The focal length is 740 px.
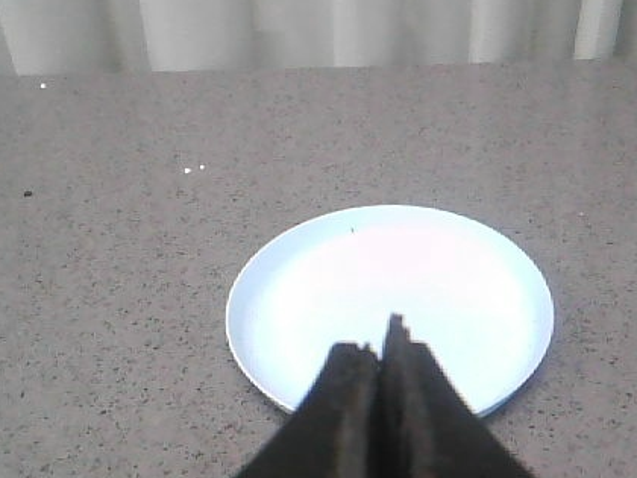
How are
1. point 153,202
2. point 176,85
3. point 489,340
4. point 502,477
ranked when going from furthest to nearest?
point 176,85 > point 153,202 > point 489,340 > point 502,477

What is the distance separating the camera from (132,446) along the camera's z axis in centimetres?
38.2

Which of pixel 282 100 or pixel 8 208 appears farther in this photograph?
pixel 282 100

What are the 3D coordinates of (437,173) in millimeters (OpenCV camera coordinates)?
(90, -50, 557)

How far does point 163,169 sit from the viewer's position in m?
0.588

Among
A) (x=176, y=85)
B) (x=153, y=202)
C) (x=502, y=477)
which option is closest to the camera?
(x=502, y=477)

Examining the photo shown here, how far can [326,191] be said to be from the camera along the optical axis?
21.59 inches

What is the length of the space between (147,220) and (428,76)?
0.996 ft

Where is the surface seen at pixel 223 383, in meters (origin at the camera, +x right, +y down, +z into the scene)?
(-0.051, 0.078, 0.410)

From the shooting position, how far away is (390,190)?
544 mm

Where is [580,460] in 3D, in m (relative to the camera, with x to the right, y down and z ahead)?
(0.125, 0.106, 0.350)

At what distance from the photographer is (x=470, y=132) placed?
602mm

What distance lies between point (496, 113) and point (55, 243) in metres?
0.362

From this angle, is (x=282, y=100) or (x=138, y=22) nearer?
(x=282, y=100)

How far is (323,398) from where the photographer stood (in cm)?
9.9

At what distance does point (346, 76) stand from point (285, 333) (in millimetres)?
339

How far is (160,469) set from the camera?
1.212 ft

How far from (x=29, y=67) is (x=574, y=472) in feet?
2.036

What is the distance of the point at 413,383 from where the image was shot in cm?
10.2

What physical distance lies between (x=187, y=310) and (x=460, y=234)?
177mm

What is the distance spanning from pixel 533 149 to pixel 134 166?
313 mm

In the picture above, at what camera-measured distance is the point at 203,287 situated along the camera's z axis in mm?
475

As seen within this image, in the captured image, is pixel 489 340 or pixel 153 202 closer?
pixel 489 340
